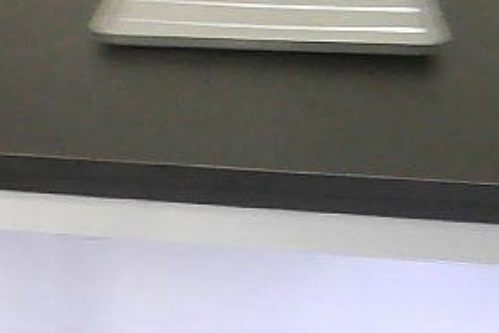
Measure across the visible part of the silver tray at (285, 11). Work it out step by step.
Actual span ≈ 25.2 cm
Edges: (100, 6), (442, 17)
Span in pixels = √((442 − 100)² + (17 − 6)²) = 342 px
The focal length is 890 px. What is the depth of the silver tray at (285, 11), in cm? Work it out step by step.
Distance = focal length × actual span ÷ span in pixels = 890 × 25.2 ÷ 342 = 65.6 cm
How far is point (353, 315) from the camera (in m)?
0.943
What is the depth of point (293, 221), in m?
0.485
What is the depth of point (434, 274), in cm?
90.5
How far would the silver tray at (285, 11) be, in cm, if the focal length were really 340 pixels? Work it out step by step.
Distance = focal length × actual span ÷ span in pixels = 340 × 25.2 ÷ 342 = 25.1 cm
